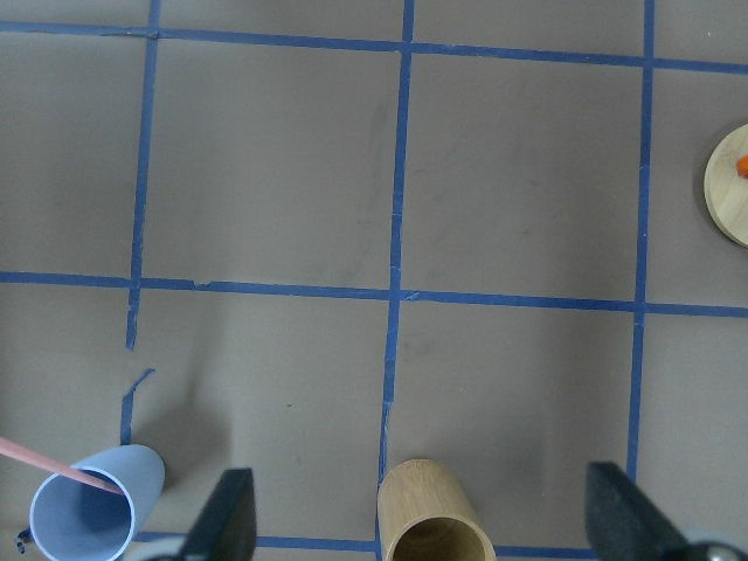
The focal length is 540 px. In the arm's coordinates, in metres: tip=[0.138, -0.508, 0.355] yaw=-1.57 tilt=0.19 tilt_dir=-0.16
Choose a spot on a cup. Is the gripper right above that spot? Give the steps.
Cup: at (82, 523)
Where the gripper would land: (380, 370)
Offset right in the image: about -0.253 m
Offset up in the image: about -0.117 m
Image right, in the arm's axes = (cos(yaw), sin(yaw)) = (cos(-1.57), sin(-1.57)) = (0.001, -1.000)
Image up, in the arm's axes = (-sin(yaw), cos(yaw)) = (1.000, 0.001)
Move = offset right * image right + offset up * image up = -0.253 * (0.001, -1.000) + (-0.117) * (1.000, 0.001) = (-0.117, 0.253) m
New position = tip + move = (0.138, -0.508) + (-0.117, 0.253) = (0.021, -0.255) m
Length of the move = sqrt((-0.117)^2 + 0.253^2) = 0.279 m
Lined up (within 0.02 m)? 0.279 >= 0.02, so no
